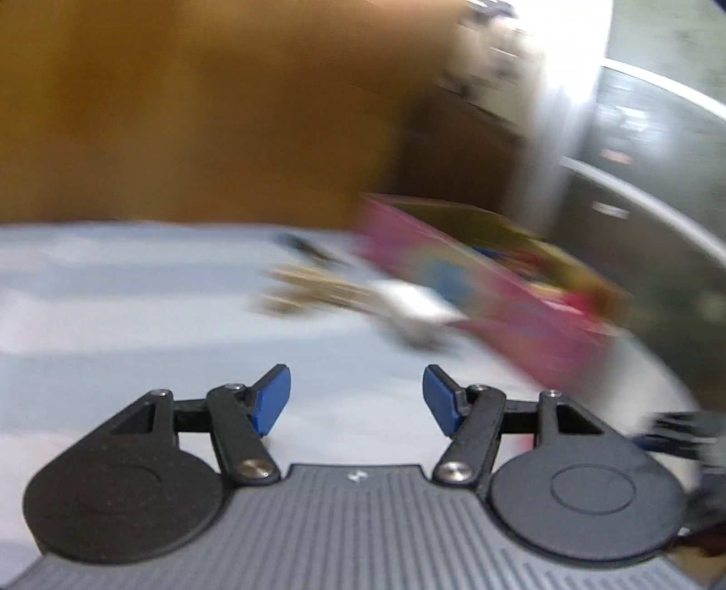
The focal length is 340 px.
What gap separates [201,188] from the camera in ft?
1.230

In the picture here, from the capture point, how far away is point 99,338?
0.179 m

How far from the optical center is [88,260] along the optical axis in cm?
24.9

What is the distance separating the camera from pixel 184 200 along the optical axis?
1.220 ft

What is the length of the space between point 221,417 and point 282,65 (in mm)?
393

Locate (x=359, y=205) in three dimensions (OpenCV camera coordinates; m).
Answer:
(0.008, -0.139, 0.526)

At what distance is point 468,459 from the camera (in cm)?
6.3

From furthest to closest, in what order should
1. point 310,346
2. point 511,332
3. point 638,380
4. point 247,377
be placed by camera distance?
1. point 638,380
2. point 511,332
3. point 310,346
4. point 247,377

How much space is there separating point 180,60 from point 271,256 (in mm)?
250

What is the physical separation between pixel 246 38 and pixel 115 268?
279 mm

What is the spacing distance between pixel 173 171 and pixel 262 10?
8.52 inches

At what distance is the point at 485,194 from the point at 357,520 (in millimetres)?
720

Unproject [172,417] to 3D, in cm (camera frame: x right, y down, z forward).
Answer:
(-4.9, 3.4, 7.8)

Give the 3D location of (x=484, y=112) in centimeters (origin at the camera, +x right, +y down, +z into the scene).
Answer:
(25.6, -35.5, 56.2)

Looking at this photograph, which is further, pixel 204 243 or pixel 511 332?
pixel 204 243

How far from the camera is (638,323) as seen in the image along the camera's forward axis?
20.28 inches

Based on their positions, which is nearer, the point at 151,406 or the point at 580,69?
the point at 151,406

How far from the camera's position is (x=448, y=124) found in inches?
19.66

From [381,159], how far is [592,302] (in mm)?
415

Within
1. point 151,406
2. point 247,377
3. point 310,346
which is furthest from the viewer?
point 310,346

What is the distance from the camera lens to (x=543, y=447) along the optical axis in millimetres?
63

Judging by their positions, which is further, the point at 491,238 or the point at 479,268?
the point at 491,238

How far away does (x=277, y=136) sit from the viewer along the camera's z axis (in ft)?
1.276
